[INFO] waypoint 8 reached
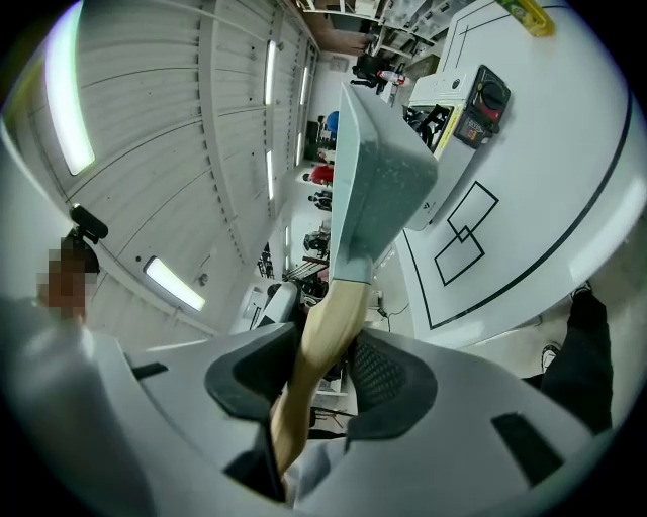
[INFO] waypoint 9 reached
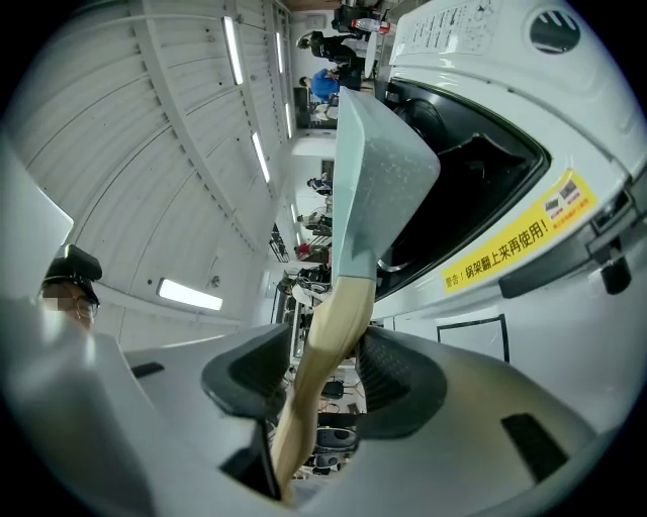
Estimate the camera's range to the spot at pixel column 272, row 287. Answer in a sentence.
The spot at pixel column 272, row 287 sits 4.58 m from the camera.

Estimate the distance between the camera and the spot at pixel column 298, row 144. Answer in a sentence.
The spot at pixel column 298, row 144 appears at a camera distance of 4.70 m.

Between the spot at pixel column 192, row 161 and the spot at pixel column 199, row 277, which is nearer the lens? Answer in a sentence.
Out of the spot at pixel column 199, row 277 and the spot at pixel column 192, row 161, closest to the camera is the spot at pixel column 192, row 161.

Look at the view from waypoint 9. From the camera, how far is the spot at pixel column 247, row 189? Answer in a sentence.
From the lens, the spot at pixel column 247, row 189 is about 3.33 m away.

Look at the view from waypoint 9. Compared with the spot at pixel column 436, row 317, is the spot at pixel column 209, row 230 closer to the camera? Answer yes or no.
No

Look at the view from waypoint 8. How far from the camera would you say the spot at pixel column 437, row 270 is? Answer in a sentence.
By my estimate, the spot at pixel column 437, row 270 is 0.27 m from the camera.

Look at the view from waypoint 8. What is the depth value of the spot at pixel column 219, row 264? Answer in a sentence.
The spot at pixel column 219, row 264 has a depth from the camera of 2.87 m.

